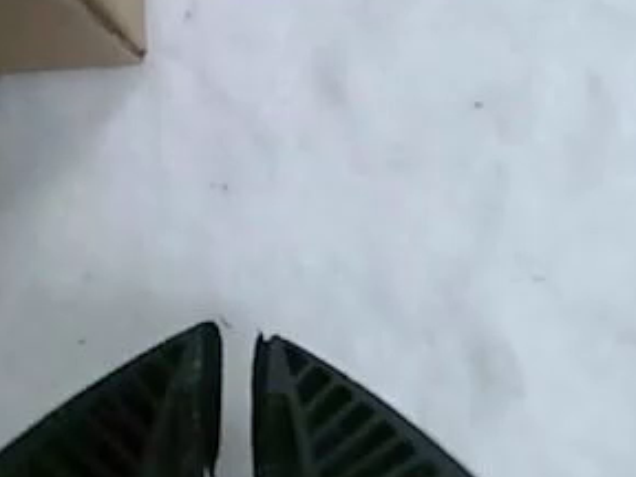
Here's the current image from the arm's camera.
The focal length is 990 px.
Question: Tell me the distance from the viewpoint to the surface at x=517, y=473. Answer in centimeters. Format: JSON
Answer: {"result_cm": 14.8}

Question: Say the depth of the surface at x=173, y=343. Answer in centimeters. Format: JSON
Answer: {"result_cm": 13.6}

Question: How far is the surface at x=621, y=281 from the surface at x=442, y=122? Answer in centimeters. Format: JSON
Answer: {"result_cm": 3.6}

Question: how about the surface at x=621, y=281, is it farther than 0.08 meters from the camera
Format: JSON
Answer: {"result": true}

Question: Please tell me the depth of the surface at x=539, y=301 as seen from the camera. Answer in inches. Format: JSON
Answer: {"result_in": 5.9}

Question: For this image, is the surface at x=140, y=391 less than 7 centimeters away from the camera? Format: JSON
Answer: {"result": false}

